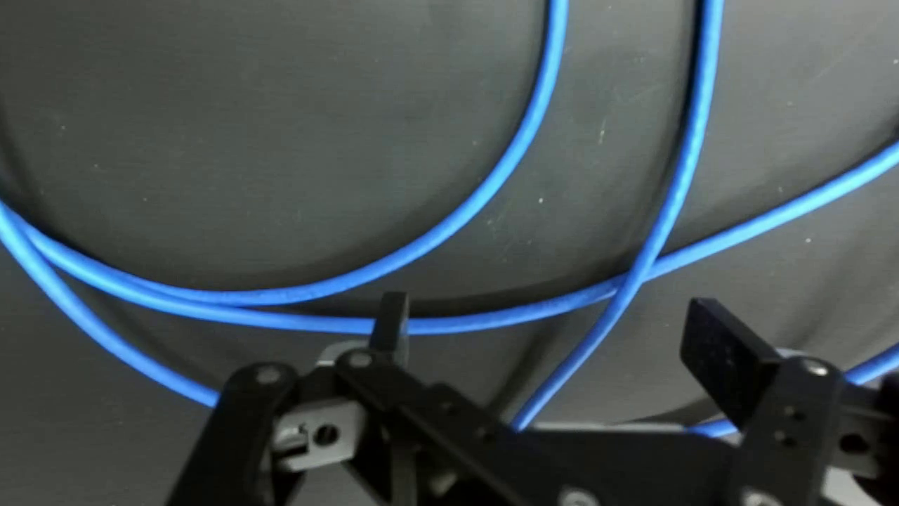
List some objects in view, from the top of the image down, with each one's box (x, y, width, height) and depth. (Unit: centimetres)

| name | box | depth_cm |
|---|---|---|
| blue cable | [511, 0, 213, 431] | 15.5 |
| blue cable | [122, 0, 447, 306] | 15.8 |
| blue cable | [19, 143, 880, 192] | 18.1 |
| blue cable | [0, 203, 218, 203] | 17.1 |

